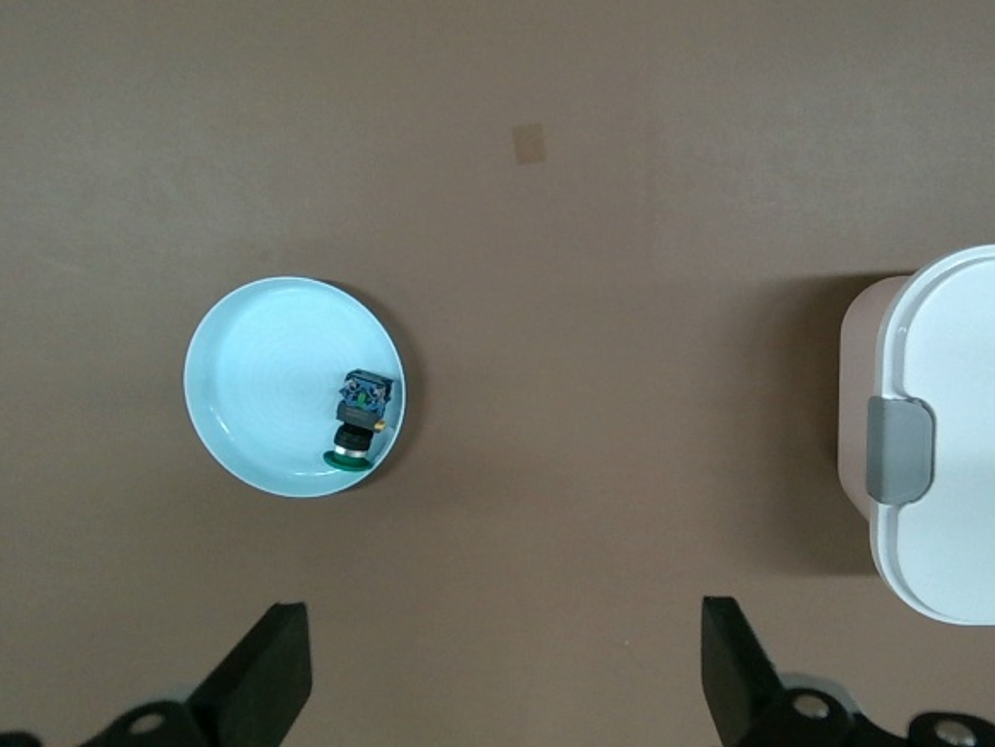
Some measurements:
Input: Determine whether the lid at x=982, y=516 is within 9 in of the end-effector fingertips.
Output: no
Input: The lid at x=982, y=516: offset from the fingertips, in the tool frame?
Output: right: 10.6 in, down: 2.1 in, forward: 9.0 in
